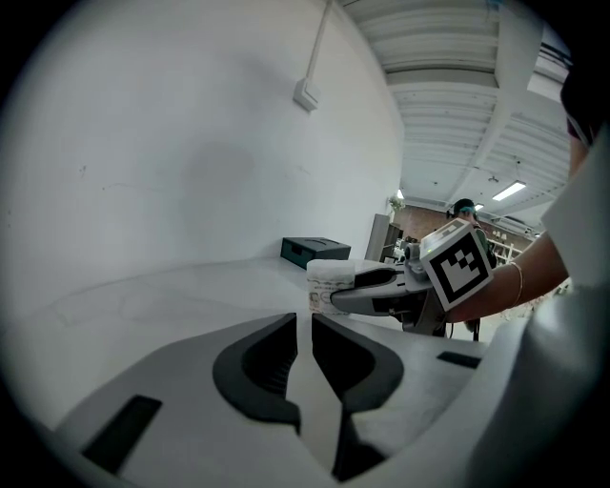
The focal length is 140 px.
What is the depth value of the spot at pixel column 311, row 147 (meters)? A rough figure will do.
The camera is 0.47 meters from the spot at pixel column 311, row 147.
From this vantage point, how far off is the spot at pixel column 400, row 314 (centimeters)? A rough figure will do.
Looks like 16 centimeters.
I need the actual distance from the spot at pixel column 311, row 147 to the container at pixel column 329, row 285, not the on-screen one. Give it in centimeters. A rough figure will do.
About 50 centimeters.
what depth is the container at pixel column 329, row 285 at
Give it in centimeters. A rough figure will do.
Roughly 19 centimeters.
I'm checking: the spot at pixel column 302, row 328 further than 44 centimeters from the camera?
no
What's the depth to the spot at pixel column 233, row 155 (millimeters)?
That's 302 millimeters.
